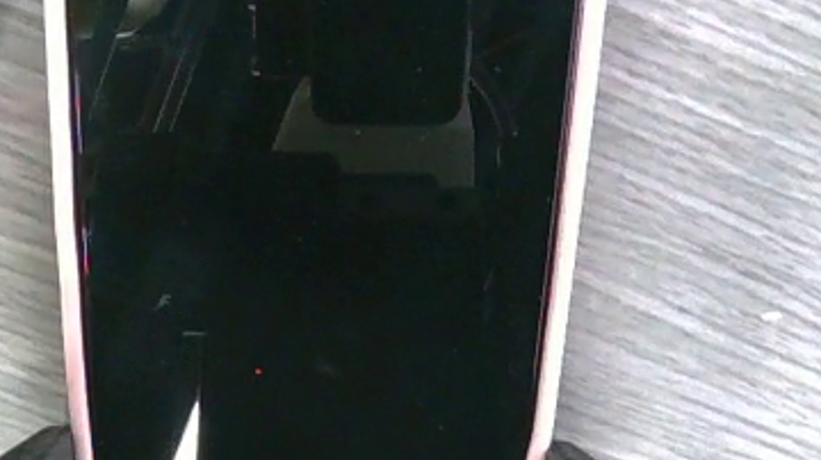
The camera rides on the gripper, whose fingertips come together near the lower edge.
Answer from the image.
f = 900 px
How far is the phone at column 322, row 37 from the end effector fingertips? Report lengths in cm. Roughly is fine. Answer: 7
